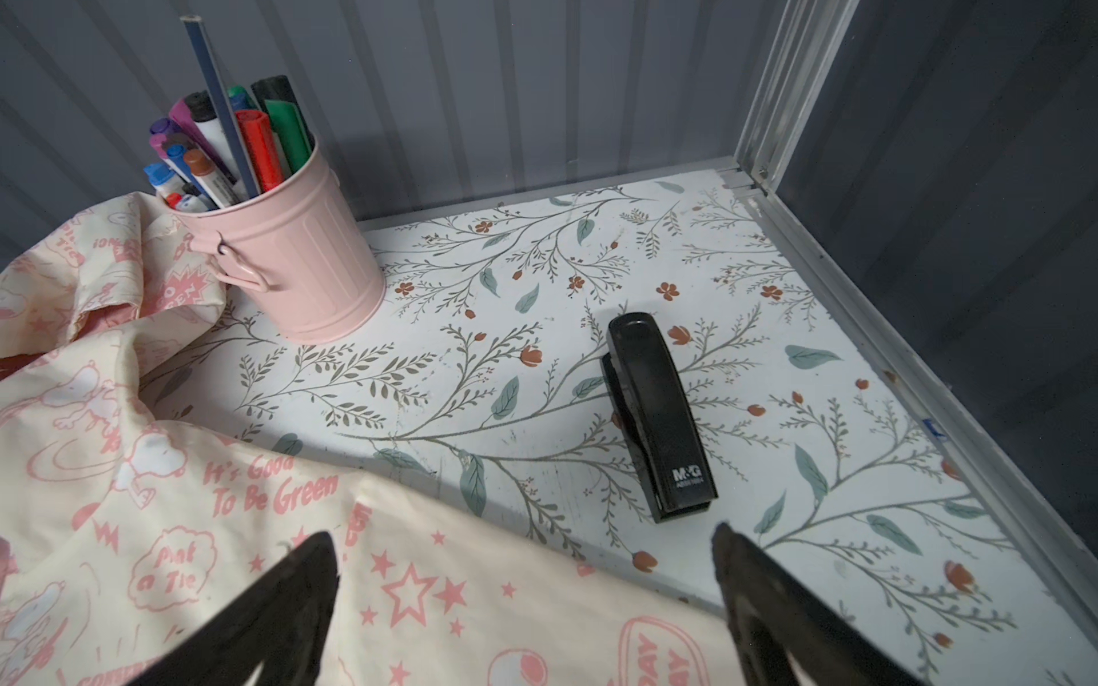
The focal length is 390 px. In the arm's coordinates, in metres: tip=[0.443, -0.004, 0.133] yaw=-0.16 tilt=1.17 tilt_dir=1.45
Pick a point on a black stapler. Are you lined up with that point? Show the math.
Black stapler: at (656, 416)
Going straight down, the gripper lands at: (555, 621)
Gap right in the image ≈ 0.056 m
Gap up in the image ≈ 0.080 m
Image right, in the arm's axes = (cos(yaw), sin(yaw)) = (cos(-0.16), sin(-0.16)) = (0.987, -0.159)
Image up, in the arm's axes = (-sin(yaw), cos(yaw)) = (0.159, 0.987)
Move = gap right * image right + gap up * image up = 0.056 * (0.987, -0.159) + 0.080 * (0.159, 0.987) = (0.068, 0.070) m
Goal = tip + move = (0.443, -0.004) + (0.068, 0.070) = (0.511, 0.066) m
Length of the move = sqrt(0.068^2 + 0.070^2) = 0.098 m
Lined up (within 0.02 m)? 0.098 >= 0.02, so no
